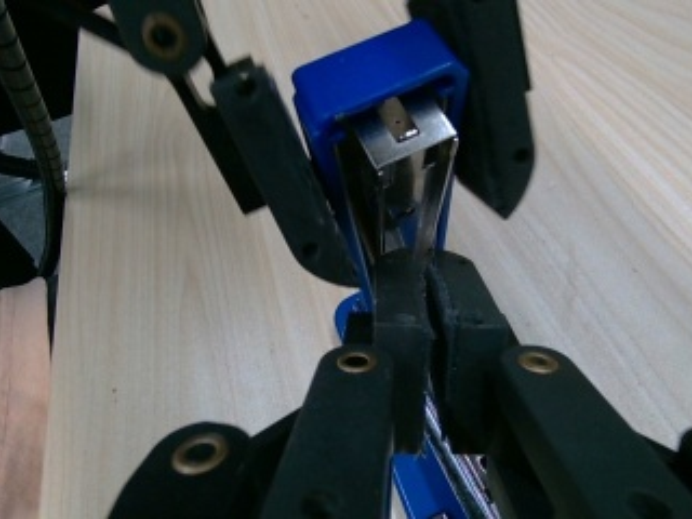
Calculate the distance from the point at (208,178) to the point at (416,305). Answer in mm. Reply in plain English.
As the crow flies, the point at (208,178) to the point at (416,305) is 216 millimeters.

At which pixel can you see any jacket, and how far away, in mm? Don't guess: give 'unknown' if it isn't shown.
unknown

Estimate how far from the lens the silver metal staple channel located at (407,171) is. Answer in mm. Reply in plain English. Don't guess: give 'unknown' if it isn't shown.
As far as I can tell, the silver metal staple channel located at (407,171) is 74 millimeters from the camera.

